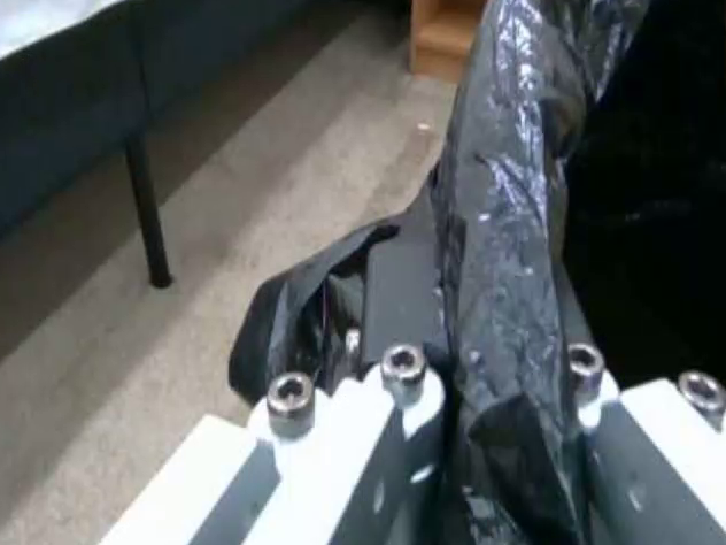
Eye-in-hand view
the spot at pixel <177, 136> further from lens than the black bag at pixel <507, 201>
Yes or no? Yes
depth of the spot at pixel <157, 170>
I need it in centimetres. 96 cm
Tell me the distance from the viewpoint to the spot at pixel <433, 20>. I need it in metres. 1.28 m
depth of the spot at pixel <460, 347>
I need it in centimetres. 9 cm
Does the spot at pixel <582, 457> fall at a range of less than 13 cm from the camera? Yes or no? Yes
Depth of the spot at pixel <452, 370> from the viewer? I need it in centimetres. 9 cm
